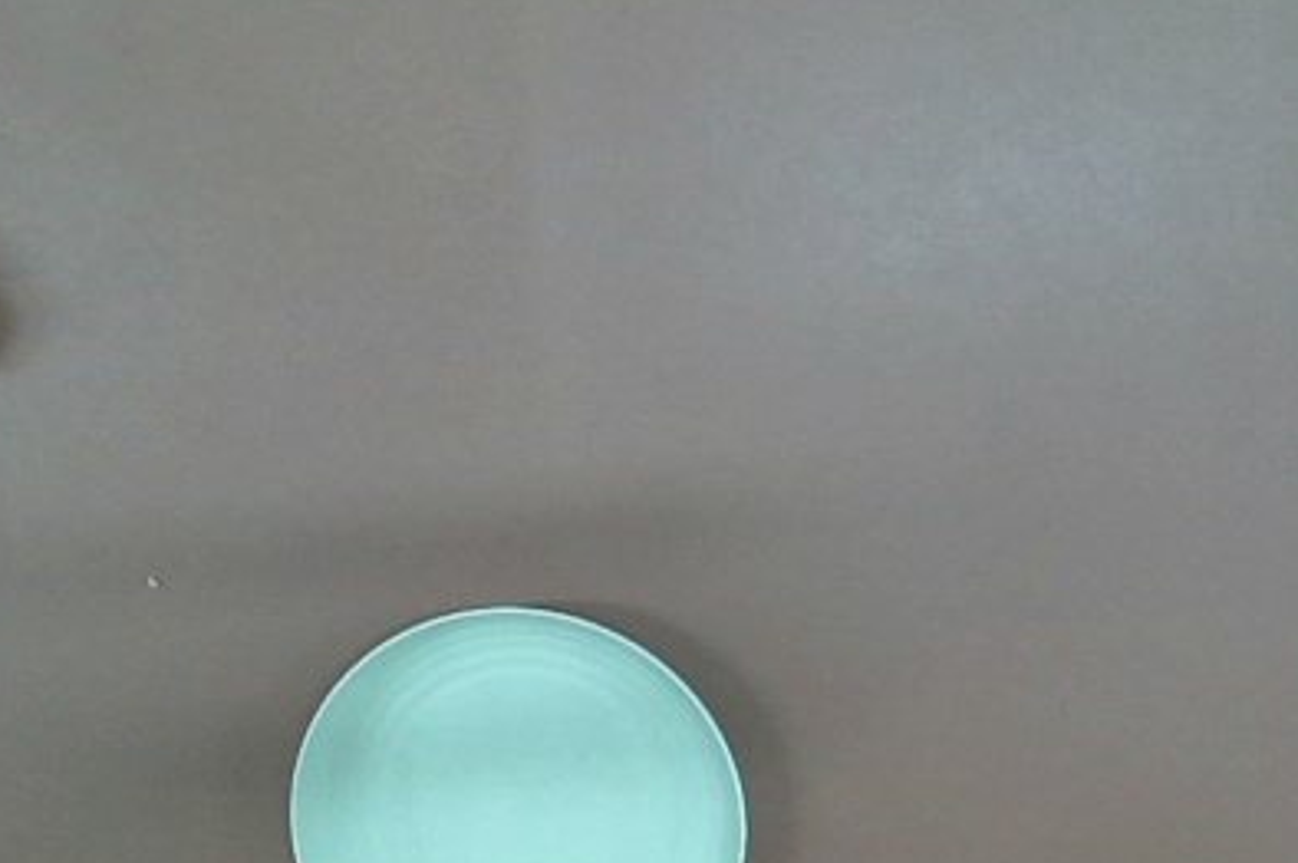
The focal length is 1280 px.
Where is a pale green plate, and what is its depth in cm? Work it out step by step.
Position in the image: (515, 821)
Edge pixels: (291, 823), (746, 823)
Size in pixels = 746 − 291 = 455 px
Physical size ≈ 22.5 cm
Distance = focal length × physical size / size in pixels = 1280 × 22.5 / 455 = 63.3 cm
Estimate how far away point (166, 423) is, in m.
0.61
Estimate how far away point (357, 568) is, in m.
0.62
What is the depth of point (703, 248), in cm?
58.9
